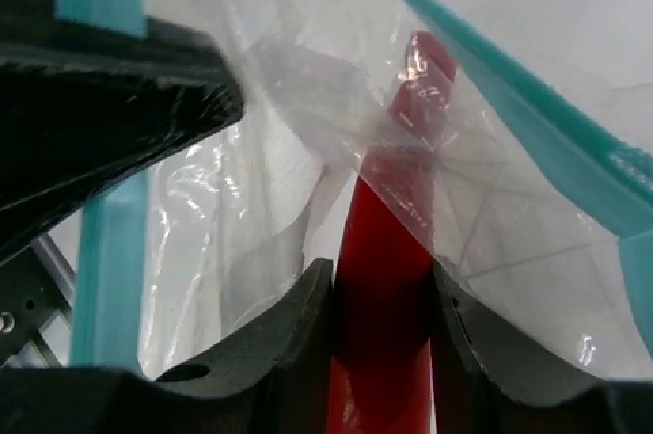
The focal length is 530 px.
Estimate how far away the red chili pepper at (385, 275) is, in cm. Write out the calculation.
Actual size ≈ 2.2 cm
Edge pixels: (337, 272), (428, 278)
Apparent size = sqrt((428 - 337)^2 + (278 - 272)^2) = 91 px
Distance from the camera = focal length * actual size / apparent size = 530 * 2.2 / 91 = 12.8 cm
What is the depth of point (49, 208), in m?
0.09
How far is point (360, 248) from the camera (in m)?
0.13
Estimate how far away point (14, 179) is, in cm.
8.4
